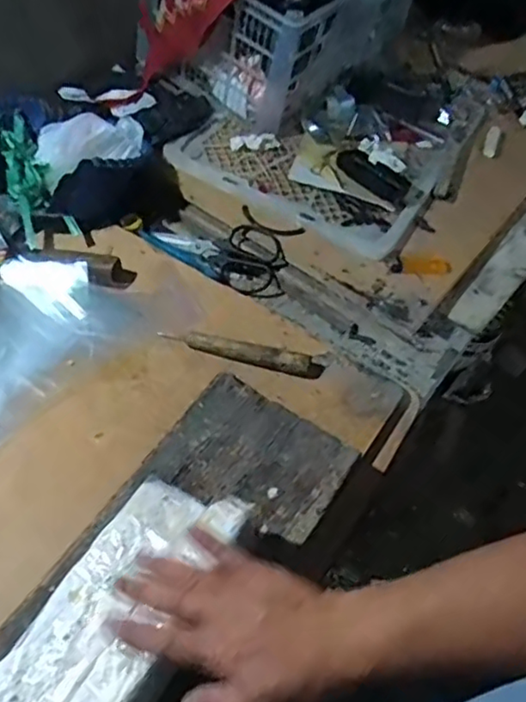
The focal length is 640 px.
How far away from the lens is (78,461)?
63.0 centimetres

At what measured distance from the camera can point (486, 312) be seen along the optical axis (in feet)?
2.744

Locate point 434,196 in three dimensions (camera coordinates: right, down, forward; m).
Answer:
(0.251, -0.226, 0.939)

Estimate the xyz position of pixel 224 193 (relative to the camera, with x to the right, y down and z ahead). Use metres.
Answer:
(-0.053, -0.216, 0.871)

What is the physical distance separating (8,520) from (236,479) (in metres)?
0.217

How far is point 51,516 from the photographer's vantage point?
1.945ft

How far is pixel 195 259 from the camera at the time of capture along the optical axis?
853 millimetres

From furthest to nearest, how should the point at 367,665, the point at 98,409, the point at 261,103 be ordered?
the point at 261,103
the point at 98,409
the point at 367,665

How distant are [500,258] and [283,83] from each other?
39.6 cm

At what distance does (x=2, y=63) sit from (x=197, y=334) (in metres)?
0.467

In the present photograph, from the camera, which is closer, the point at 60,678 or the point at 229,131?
the point at 60,678

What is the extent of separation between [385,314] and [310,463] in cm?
25.4

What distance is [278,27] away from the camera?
826 mm

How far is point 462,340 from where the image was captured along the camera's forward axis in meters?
0.822

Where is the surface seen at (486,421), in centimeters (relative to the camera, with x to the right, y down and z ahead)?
(60.3, 19.2, 173.8)

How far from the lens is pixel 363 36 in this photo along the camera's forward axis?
1.038 meters

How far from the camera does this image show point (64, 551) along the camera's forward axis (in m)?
0.556

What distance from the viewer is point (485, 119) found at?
110.3cm

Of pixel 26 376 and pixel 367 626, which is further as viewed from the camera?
pixel 26 376

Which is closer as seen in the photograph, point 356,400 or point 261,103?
point 356,400

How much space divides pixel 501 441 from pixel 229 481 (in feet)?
4.217

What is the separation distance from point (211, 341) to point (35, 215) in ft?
0.924

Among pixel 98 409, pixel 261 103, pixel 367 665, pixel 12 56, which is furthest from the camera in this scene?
pixel 261 103
